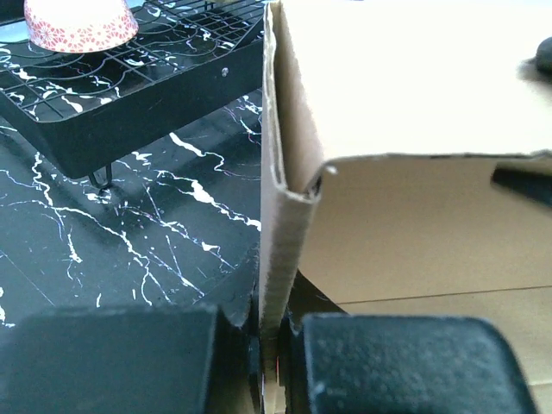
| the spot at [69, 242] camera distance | 237 millimeters |
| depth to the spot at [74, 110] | 332 millimeters |
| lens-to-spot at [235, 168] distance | 300 millimeters |
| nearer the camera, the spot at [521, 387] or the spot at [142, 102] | the spot at [521, 387] |
